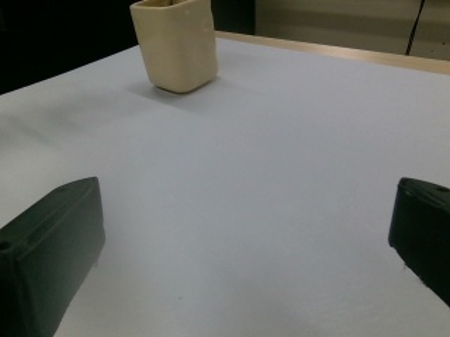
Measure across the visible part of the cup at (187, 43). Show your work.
Real span ≈ 10.0 cm
Endpoints: (140, 49), (216, 40)
Apparent span = sqrt((216 - 140)^2 + (49 - 40)^2) = 77 px
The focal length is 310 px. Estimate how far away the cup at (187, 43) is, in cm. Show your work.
Depth = focal length * real span / apparent span = 310 * 10.0 / 77 = 40.3 cm
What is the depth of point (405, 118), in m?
0.302
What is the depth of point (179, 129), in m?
0.342
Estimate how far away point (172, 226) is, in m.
0.232
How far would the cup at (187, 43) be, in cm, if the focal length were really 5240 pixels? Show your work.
Depth = focal length * real span / apparent span = 5240 * 10.0 / 77 = 680.5 cm
